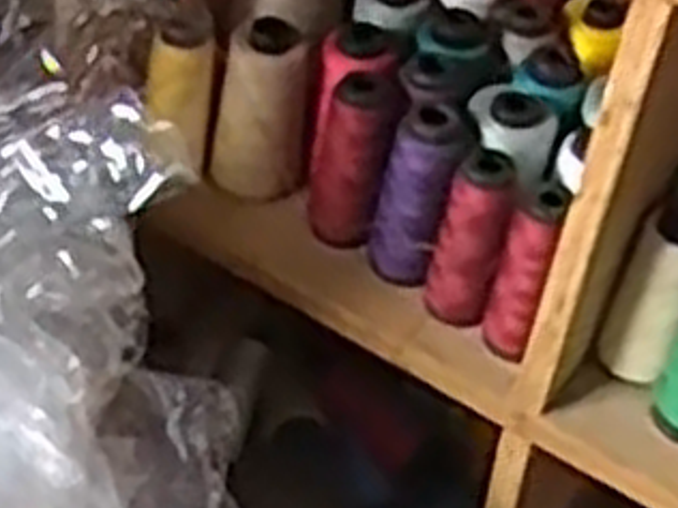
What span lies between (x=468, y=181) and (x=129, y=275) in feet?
0.651

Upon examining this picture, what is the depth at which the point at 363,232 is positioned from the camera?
3.163ft

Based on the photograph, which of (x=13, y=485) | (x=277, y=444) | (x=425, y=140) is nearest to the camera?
(x=13, y=485)

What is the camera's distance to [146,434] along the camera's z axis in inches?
33.00

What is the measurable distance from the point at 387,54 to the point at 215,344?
0.372 meters

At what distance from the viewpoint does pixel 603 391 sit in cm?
92.3

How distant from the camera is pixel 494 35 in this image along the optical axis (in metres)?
0.988

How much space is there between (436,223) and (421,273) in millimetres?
38

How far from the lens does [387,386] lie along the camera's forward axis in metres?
1.188

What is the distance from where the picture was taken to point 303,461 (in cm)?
121.7

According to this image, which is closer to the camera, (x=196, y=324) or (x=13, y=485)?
(x=13, y=485)

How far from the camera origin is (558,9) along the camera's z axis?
1.016m

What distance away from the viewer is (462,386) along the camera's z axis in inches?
37.04

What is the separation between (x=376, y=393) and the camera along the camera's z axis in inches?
46.91

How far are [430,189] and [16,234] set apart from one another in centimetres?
25.1

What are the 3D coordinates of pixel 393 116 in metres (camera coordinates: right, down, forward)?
(0.032, -0.080, 0.922)

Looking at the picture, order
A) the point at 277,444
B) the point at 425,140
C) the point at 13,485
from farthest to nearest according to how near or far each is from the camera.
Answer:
the point at 277,444, the point at 425,140, the point at 13,485

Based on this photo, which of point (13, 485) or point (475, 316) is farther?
point (475, 316)

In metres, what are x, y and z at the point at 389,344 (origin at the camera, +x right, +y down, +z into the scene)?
(0.031, 0.055, 0.963)

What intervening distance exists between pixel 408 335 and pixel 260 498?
1.039ft

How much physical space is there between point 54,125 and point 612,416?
1.192 ft

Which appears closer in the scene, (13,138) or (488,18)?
(13,138)

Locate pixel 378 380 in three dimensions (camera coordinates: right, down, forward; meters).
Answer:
(0.030, 0.096, 1.194)
